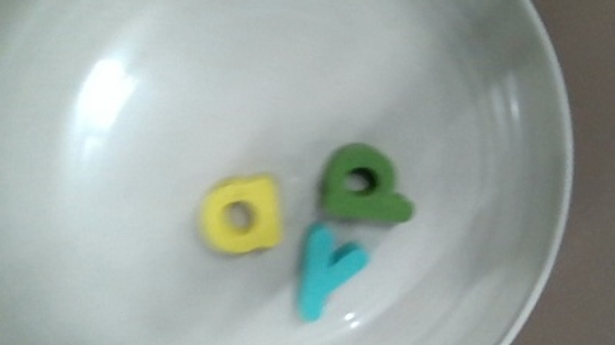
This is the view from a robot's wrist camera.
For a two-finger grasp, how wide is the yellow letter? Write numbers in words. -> twenty-five millimetres
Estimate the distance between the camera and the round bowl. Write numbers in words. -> one hundred eighty-two millimetres
